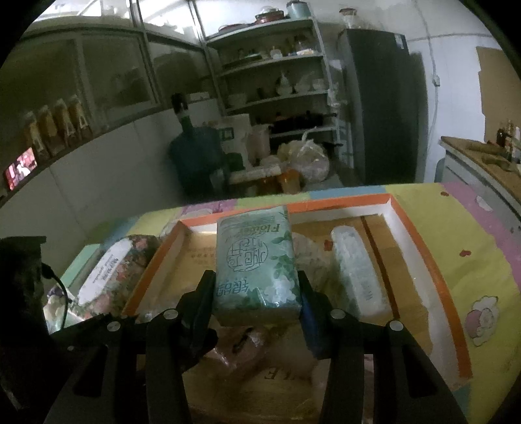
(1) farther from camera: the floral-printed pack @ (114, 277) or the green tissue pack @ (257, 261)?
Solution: the floral-printed pack
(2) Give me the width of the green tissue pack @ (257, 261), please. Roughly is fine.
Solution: approx. 46 millimeters
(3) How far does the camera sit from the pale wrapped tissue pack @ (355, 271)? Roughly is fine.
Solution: approx. 113 millimeters
